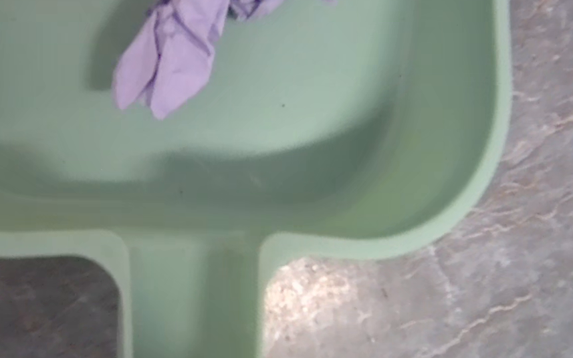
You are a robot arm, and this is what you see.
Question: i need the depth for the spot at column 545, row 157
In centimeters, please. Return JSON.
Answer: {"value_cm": 15.9}

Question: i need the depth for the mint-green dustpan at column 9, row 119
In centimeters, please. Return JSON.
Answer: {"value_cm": 9.3}

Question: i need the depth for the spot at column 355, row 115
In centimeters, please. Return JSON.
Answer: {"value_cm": 12.8}

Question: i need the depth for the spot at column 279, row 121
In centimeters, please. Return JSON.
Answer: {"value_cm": 12.0}

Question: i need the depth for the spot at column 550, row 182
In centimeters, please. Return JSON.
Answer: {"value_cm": 16.1}

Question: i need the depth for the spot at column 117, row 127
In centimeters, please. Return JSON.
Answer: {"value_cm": 10.3}

